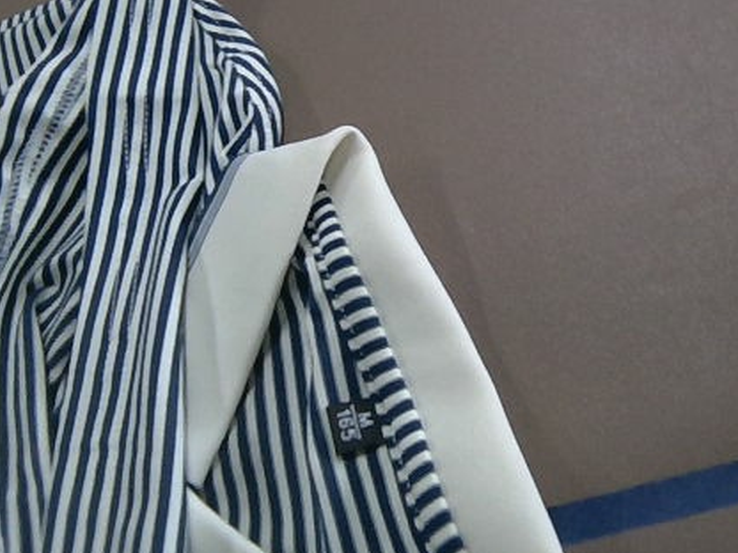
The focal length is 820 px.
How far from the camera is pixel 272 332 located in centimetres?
24.0

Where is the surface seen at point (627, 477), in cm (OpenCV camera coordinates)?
(6.4, 5.0, 20.1)

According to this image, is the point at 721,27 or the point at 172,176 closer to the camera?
the point at 721,27

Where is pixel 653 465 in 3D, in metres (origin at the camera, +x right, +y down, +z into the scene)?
(0.071, 0.047, 0.200)

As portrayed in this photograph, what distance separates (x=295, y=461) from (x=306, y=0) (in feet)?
0.591

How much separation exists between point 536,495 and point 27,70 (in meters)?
0.245

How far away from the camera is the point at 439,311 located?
0.225 m

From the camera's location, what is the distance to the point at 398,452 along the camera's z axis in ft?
0.698

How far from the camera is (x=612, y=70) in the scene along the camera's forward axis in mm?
254

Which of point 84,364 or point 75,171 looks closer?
point 84,364

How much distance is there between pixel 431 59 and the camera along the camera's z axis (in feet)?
0.924

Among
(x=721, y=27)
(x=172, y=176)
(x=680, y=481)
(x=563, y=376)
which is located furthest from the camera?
(x=172, y=176)

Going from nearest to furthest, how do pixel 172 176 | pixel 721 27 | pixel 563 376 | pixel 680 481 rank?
1. pixel 680 481
2. pixel 563 376
3. pixel 721 27
4. pixel 172 176

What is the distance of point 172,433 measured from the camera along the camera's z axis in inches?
9.19

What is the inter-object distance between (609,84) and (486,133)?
0.137ft

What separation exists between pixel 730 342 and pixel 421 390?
82mm

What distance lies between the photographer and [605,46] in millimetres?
259

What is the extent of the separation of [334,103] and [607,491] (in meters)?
0.160

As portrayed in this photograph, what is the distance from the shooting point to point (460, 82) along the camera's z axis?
27.3 cm

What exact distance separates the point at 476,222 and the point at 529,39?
7.1 centimetres

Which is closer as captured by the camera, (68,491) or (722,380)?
(722,380)

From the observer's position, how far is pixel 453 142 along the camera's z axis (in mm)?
264

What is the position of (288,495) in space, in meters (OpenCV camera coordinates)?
(-0.021, 0.058, 0.221)
